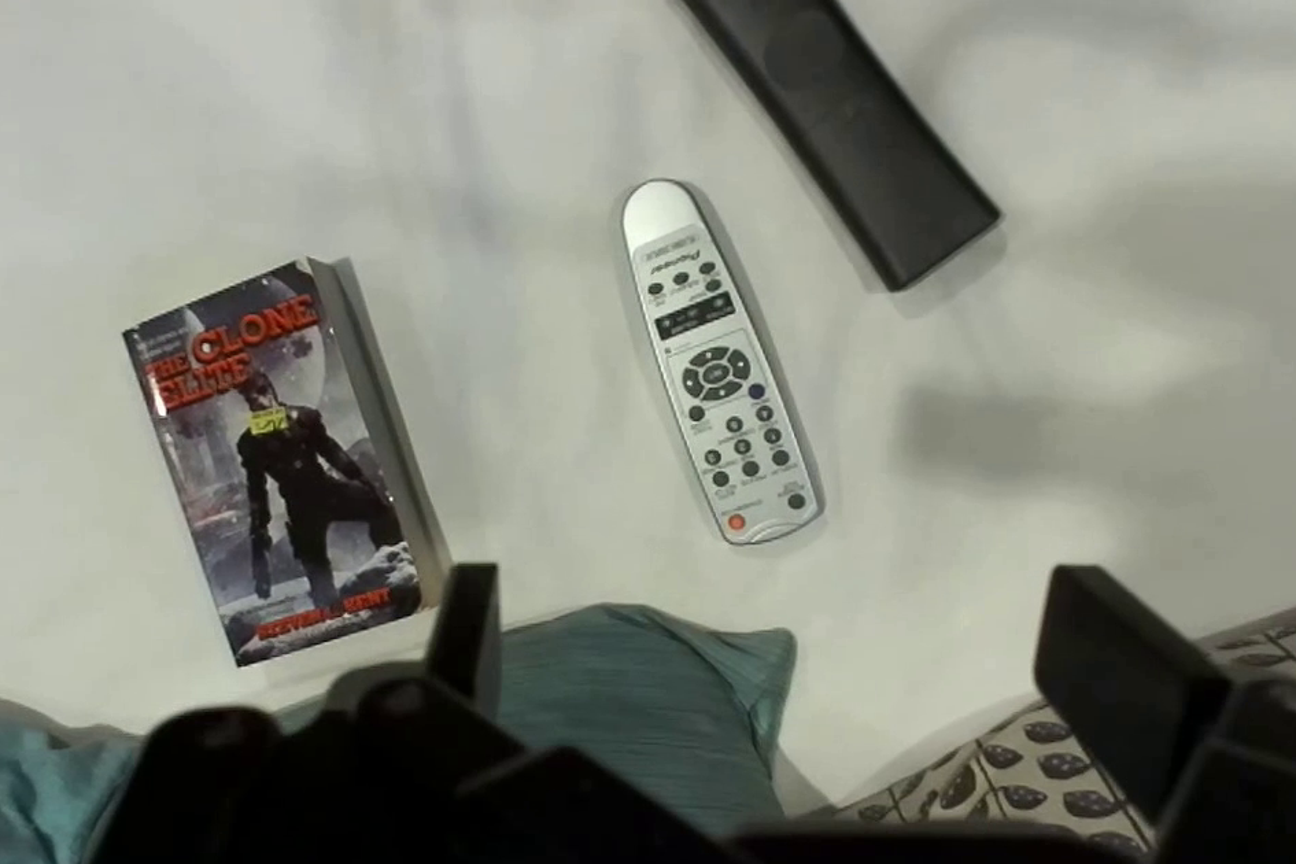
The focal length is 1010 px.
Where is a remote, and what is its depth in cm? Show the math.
Pixel: (723, 381)
Opposite edges: (647, 182), (778, 537)
Span in the image = √((778 − 647)² + (537 − 182)²) = 378 px
Actual span ≈ 17.0 cm
Depth = focal length × actual span / span in the image = 1010 × 17.0 / 378 = 45.4 cm
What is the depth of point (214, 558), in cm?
48.9
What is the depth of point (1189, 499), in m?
0.43
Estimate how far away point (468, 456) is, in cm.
48.8
